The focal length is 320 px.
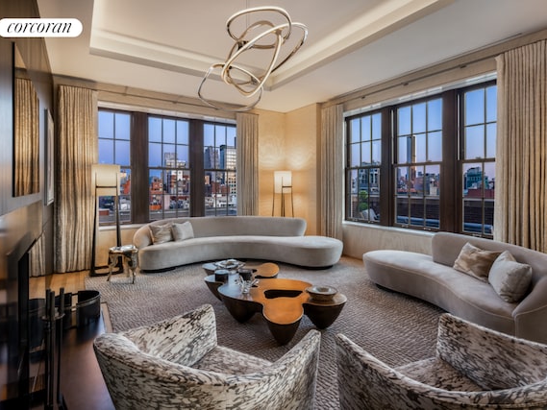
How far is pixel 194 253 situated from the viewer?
5214mm

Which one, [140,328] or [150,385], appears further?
[140,328]

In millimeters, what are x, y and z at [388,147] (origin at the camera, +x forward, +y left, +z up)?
(5298, -1966, 981)

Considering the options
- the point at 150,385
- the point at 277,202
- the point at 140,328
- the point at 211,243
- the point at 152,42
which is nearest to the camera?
the point at 150,385

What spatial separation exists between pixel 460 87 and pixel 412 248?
7.87ft

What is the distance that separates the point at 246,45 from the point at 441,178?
3.47 metres

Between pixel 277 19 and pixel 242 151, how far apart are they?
3061 millimetres

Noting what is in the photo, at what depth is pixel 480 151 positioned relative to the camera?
4171 millimetres

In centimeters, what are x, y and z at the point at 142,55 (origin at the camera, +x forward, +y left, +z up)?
(445, 181, 208)

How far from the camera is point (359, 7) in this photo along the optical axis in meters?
3.44

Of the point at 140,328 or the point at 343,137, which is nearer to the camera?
the point at 140,328

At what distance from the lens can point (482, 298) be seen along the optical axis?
266 centimetres

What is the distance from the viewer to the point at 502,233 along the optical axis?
3584 mm

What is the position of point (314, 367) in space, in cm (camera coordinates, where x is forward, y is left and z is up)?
(139, -18, -72)

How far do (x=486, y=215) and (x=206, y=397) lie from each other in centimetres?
441

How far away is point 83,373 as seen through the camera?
87.7 inches

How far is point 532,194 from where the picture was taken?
330cm

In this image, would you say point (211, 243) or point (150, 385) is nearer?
point (150, 385)

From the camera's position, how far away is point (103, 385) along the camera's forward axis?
209cm

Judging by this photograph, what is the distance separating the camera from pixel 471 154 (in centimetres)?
428

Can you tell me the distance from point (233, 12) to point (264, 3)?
0.38m

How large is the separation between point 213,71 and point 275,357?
163 inches

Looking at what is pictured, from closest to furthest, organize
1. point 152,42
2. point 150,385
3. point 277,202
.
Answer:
point 150,385
point 152,42
point 277,202
